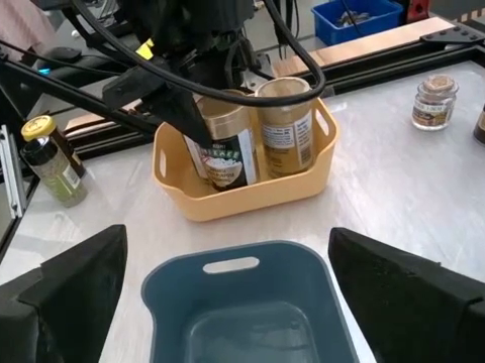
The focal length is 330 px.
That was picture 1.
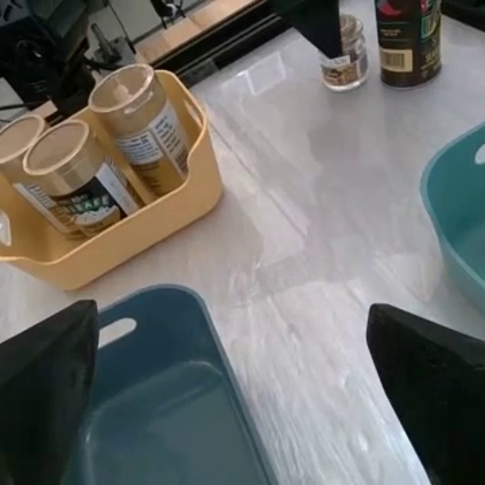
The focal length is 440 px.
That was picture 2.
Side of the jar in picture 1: right.
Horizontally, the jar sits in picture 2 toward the left.
